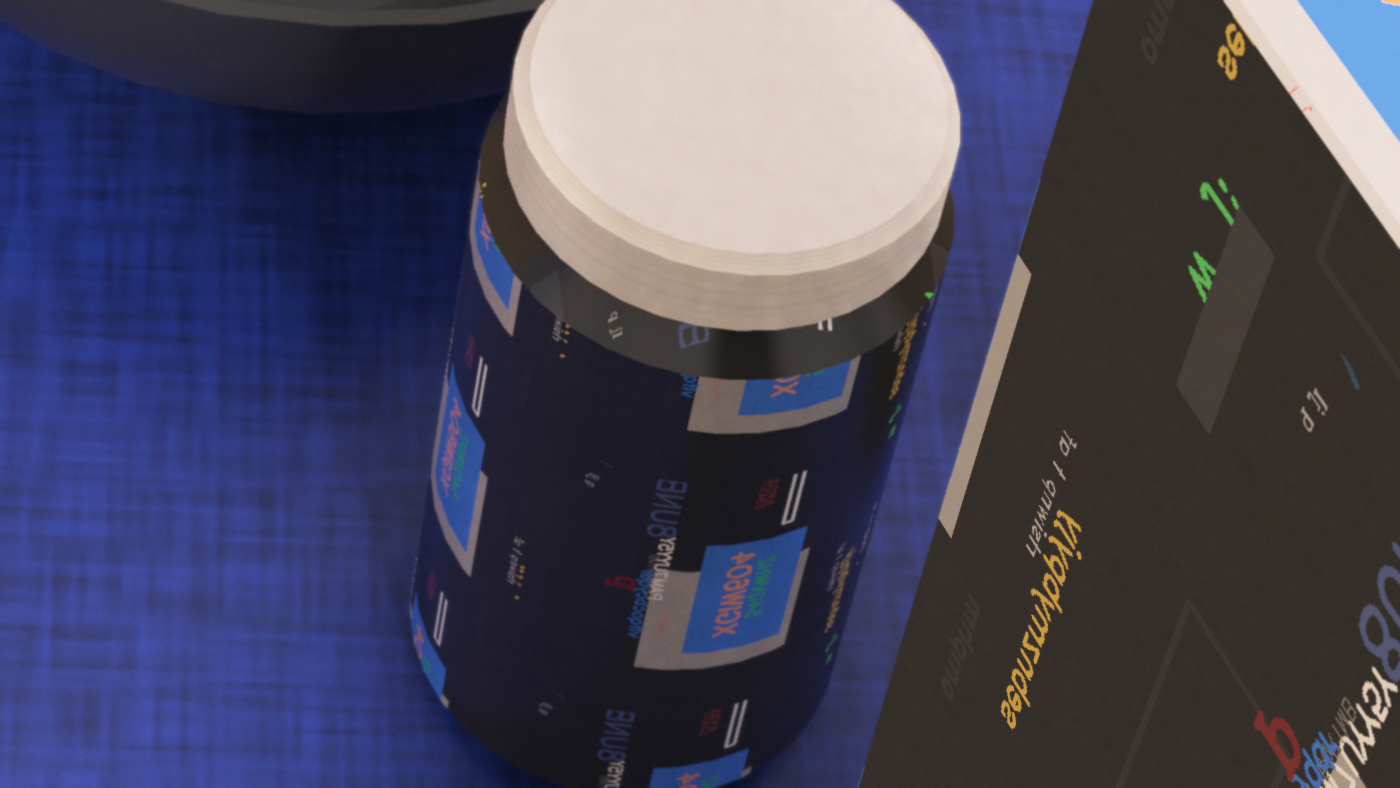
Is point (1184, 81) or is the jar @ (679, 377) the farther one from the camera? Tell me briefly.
My answer is the jar @ (679, 377).
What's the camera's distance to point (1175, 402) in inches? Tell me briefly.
It's 16.6 inches away.
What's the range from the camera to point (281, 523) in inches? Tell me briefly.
Roughly 28.1 inches.
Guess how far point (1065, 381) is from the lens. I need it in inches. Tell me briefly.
It's about 17.3 inches away.
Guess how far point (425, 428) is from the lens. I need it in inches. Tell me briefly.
About 28.7 inches from the camera.
